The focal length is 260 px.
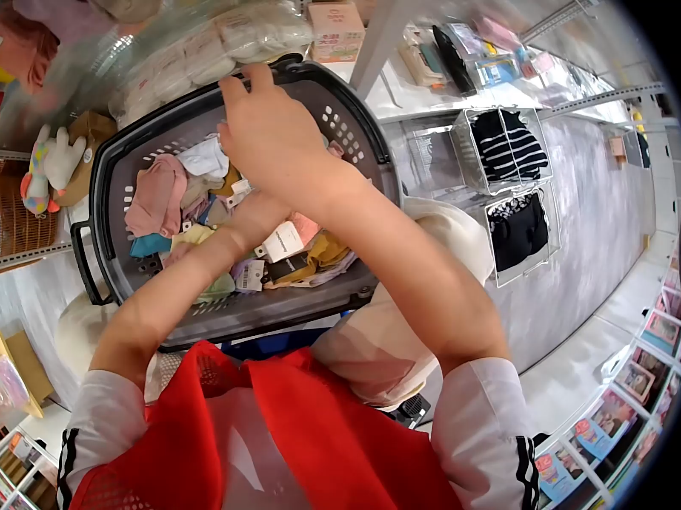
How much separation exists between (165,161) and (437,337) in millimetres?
463

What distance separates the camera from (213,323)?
35.8 cm

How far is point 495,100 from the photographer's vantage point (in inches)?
23.02

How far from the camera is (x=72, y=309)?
0.807ft

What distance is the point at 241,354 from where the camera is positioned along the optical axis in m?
0.478

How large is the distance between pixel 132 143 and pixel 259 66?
0.267 meters

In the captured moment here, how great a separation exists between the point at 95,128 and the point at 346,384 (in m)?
0.780

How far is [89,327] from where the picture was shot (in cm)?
23.7

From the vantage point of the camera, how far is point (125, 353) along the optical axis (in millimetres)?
185

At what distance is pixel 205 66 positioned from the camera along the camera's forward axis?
0.313 meters

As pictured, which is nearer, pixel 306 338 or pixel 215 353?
pixel 215 353

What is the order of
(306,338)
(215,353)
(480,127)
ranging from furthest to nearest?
(480,127) → (306,338) → (215,353)

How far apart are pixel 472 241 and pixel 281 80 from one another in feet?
1.065

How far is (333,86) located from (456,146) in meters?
0.528

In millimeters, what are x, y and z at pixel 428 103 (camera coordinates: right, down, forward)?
(243, -391, 575)

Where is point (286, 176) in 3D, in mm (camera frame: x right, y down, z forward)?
(-35, -53, 169)

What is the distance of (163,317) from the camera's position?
0.781 feet

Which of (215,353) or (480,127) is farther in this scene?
(480,127)

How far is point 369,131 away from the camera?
33.2cm

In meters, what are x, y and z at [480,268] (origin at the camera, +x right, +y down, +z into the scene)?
(0.148, 0.014, 0.247)

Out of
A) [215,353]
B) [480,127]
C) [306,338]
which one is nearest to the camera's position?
[215,353]

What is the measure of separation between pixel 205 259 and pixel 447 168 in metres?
0.714
